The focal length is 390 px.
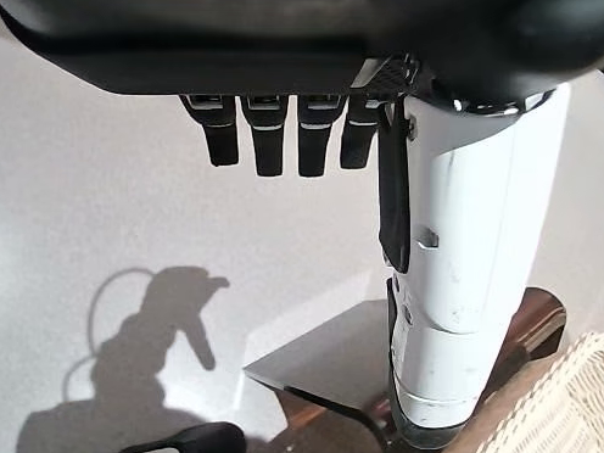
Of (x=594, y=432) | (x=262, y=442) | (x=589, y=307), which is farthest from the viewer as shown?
(x=589, y=307)

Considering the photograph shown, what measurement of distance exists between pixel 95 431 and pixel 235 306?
25.0cm

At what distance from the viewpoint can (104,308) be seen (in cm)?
59.2

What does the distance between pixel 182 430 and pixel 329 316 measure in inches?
11.54

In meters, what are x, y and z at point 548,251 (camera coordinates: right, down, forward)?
(0.620, 0.062, 1.013)

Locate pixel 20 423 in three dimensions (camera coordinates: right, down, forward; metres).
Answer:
(-0.359, 0.250, 0.512)

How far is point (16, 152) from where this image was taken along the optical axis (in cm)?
61.9

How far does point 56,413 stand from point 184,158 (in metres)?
0.430

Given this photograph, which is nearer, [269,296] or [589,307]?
[269,296]

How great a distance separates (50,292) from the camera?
1.880 ft

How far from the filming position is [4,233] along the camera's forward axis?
57.6 centimetres

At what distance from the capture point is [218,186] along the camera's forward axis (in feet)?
2.383

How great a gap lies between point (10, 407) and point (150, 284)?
22.4cm

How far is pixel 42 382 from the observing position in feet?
1.753

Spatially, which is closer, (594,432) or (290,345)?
(594,432)

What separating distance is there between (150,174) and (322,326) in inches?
15.94

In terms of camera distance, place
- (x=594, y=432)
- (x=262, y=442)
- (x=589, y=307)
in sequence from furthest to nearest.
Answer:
(x=589, y=307)
(x=262, y=442)
(x=594, y=432)

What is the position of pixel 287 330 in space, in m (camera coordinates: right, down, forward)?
(-0.024, 0.177, 0.685)

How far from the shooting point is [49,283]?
22.71 inches

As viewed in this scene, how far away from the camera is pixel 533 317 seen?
0.428 meters

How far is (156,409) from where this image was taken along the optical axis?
0.575 metres

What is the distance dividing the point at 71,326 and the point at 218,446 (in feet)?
0.885
